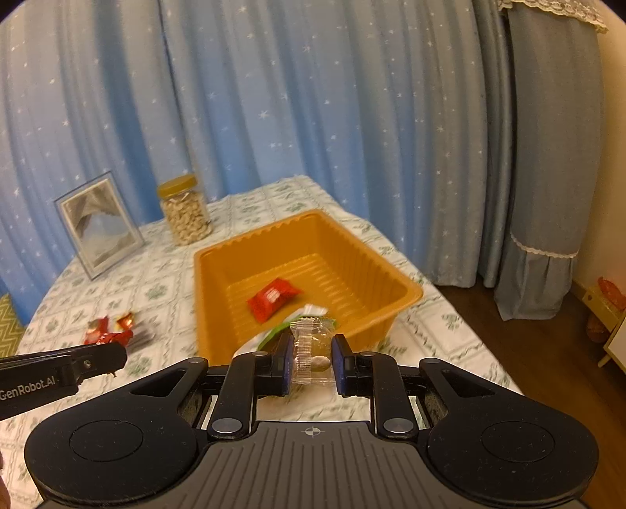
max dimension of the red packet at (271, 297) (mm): 63
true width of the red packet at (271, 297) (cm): 3.5
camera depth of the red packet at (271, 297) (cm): 36.8
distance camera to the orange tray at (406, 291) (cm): 26.7
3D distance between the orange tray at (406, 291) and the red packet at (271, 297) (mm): 173
